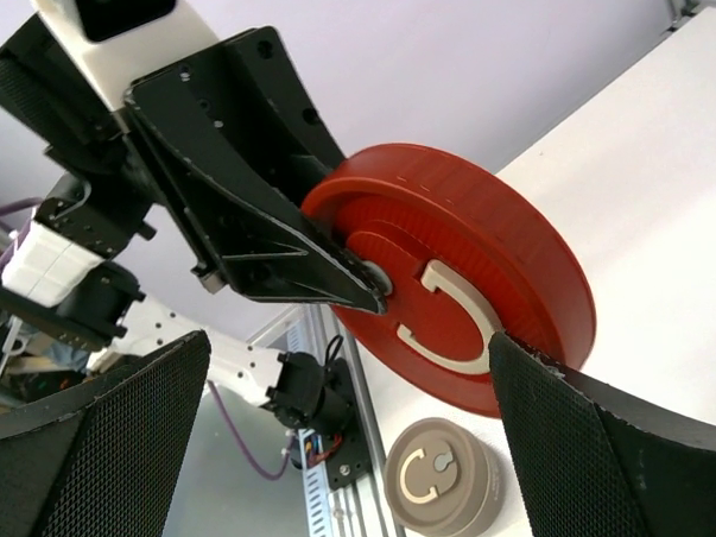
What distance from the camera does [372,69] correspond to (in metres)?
0.699

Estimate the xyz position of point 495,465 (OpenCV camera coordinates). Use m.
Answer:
(0.144, 0.205, 0.480)

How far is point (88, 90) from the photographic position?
22.7cm

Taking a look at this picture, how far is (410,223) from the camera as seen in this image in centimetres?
15.0

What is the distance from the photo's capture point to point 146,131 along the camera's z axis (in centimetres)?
17.6

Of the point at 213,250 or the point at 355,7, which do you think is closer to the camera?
the point at 213,250

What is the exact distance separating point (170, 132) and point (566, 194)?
595mm

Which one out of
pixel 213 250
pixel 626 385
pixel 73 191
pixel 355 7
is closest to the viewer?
pixel 213 250

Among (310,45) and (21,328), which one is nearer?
(310,45)

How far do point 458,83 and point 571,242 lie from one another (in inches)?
12.51

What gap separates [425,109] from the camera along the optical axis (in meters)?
0.752

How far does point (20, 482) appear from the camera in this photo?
2.55 inches

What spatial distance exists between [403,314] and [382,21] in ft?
1.988

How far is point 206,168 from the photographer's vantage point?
0.173 meters

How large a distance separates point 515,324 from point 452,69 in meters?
0.670

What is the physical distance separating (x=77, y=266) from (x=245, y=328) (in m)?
0.571

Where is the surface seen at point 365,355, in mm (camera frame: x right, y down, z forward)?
(11, 137, 732)

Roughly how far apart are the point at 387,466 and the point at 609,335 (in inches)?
11.04

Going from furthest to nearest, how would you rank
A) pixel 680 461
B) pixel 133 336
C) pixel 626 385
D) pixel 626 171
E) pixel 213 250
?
pixel 626 171 > pixel 133 336 > pixel 626 385 > pixel 213 250 > pixel 680 461

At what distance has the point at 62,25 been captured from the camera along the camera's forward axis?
6.84 inches

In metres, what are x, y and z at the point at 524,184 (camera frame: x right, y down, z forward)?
(0.252, -0.127, 0.706)

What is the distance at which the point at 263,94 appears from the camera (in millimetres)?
189

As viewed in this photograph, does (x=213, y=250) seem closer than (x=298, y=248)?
No
